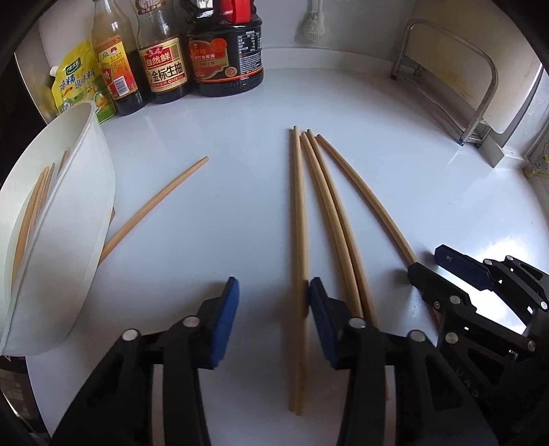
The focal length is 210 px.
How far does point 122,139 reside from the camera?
0.21m

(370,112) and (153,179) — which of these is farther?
(370,112)

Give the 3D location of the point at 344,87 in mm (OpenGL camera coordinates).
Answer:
(108, 220, -257)

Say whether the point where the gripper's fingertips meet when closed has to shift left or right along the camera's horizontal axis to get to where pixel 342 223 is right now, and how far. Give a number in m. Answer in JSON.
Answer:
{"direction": "right", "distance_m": 0.049}

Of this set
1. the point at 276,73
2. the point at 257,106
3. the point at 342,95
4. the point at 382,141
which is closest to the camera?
the point at 382,141

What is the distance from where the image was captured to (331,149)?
18.1 centimetres

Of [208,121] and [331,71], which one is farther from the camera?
[331,71]

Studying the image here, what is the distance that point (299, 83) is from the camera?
0.26 meters

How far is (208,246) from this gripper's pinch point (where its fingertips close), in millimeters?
52

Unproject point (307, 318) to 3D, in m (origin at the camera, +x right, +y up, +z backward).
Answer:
(0.020, -0.055, -0.120)

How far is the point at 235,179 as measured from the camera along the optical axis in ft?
0.55

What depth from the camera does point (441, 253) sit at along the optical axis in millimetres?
126

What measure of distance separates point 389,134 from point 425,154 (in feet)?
0.17

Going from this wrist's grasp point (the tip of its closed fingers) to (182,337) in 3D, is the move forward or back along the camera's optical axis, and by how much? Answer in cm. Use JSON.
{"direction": "back", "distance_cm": 6.6}

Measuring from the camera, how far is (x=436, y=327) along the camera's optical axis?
11.1cm

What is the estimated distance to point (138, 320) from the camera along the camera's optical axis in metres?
0.11

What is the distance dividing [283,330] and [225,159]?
0.15 meters

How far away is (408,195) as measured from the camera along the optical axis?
16.4 cm

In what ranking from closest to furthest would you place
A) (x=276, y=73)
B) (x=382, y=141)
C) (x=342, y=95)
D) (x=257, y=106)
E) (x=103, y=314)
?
(x=103, y=314) < (x=382, y=141) < (x=257, y=106) < (x=342, y=95) < (x=276, y=73)

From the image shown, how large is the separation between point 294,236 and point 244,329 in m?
0.07

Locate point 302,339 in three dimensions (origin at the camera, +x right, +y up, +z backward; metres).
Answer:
(0.017, -0.066, -0.114)

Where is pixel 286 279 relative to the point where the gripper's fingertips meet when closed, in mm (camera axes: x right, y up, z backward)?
(8, 3, -1)

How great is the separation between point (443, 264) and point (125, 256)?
252mm

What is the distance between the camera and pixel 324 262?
0.447 ft

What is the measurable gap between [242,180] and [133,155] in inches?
5.60

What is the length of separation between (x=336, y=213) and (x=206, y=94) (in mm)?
237

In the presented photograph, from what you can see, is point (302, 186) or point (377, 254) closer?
point (377, 254)
